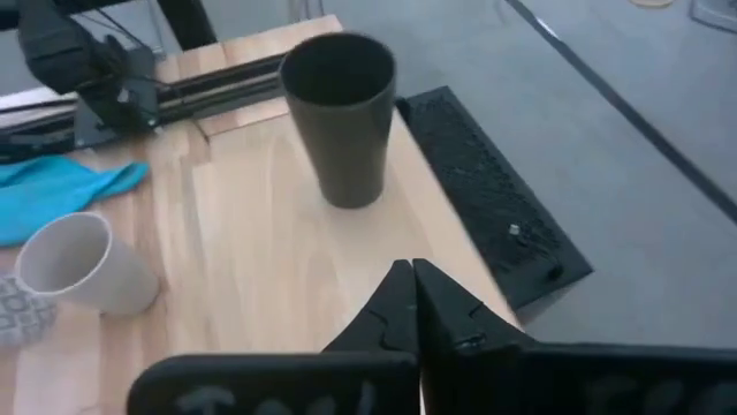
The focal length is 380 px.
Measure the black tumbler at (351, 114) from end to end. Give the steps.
Physical span ≈ 13.8 cm
Edges: (326, 34), (377, 197)
Span in pixels = sqrt((377 - 326)^2 + (197 - 34)^2) = 171 px
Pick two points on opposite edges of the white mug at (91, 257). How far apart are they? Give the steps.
Physical span ≈ 8.5 cm
Edges: (80, 303), (102, 217)
Span in pixels = sqrt((102 - 80)^2 + (303 - 217)^2) = 89 px
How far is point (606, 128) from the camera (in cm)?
169.0
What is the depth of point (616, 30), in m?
2.068
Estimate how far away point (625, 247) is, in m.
1.383
